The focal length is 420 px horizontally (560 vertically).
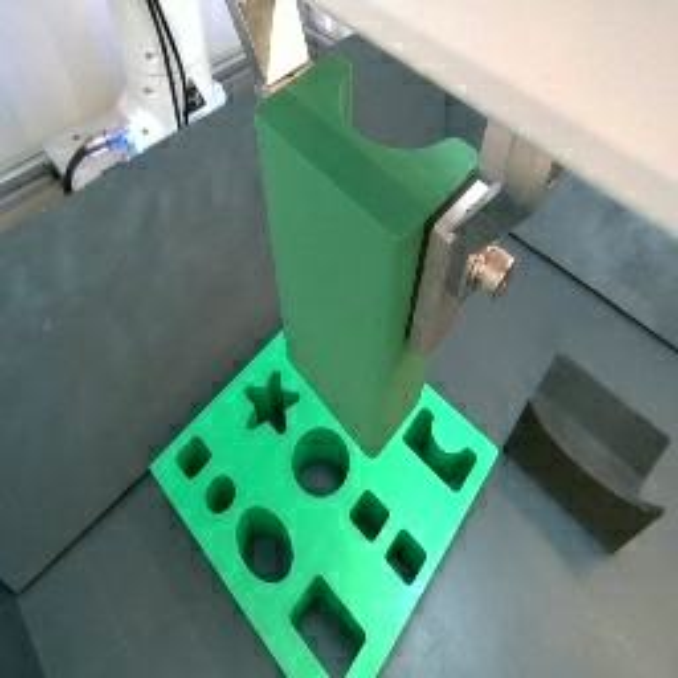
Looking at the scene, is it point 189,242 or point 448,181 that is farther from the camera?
point 189,242

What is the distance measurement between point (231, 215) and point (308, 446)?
0.211 m

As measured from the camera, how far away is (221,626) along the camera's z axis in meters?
0.358

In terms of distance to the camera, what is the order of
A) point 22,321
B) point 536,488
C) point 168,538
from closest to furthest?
point 22,321, point 168,538, point 536,488

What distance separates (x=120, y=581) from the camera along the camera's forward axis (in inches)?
14.73

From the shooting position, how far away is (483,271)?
0.365 feet

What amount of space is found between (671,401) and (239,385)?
491 mm

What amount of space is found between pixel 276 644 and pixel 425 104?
1.889ft

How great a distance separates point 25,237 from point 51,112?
0.495 m

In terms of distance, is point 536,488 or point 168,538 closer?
point 168,538

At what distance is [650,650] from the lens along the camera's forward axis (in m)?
0.354

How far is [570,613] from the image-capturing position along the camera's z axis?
0.367 metres

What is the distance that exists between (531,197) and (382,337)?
2.11 inches

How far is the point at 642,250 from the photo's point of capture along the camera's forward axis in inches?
20.02

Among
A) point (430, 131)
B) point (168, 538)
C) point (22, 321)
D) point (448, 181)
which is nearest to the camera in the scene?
point (448, 181)

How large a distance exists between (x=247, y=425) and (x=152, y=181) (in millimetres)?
208

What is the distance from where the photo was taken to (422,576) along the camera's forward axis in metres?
0.335

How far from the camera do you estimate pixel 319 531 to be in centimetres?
35.1

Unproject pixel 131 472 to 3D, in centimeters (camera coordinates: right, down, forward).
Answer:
(-20.1, 9.9, 41.3)

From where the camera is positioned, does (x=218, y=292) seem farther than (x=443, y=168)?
Yes

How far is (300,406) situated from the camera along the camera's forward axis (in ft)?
1.344

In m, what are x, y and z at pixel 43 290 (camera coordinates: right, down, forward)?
(-0.248, -0.034, 0.355)

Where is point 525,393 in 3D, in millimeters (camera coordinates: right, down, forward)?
(226, 45, 480)
